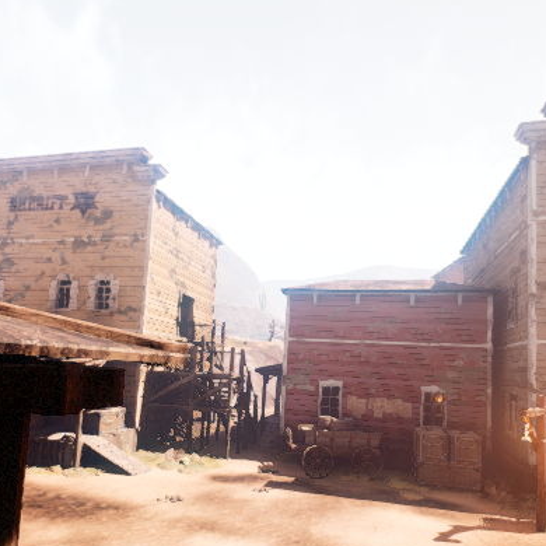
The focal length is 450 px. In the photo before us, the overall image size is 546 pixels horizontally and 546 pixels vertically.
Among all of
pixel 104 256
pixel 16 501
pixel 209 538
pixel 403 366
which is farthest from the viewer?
pixel 104 256

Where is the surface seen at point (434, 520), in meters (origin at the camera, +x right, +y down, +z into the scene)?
(4.23, 6.51, 11.11)

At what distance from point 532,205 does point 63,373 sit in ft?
53.8

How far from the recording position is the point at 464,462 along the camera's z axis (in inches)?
574

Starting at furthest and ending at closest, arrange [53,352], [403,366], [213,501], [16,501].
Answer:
[403,366]
[213,501]
[16,501]
[53,352]

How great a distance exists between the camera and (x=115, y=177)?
20.4m

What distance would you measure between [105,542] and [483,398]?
46.5 ft

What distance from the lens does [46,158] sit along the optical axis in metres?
21.1

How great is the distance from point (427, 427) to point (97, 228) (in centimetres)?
1617

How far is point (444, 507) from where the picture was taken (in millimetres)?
12297

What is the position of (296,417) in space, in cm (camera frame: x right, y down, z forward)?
(94, 615, 1816)

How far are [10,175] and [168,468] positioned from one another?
632 inches

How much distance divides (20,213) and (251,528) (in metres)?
18.3

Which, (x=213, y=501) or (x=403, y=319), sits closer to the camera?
(x=213, y=501)

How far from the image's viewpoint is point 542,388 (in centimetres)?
1390

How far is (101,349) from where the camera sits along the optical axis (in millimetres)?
1944

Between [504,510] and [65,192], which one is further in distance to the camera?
[65,192]

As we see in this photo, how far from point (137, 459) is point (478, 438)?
12.2 m

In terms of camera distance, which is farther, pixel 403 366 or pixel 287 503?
pixel 403 366

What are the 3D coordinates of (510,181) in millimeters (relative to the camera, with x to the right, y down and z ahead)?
(8720, -3225, 17403)

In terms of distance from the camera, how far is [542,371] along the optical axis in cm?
1401

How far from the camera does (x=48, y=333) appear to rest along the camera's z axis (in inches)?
75.3

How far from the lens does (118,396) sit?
2.40 m
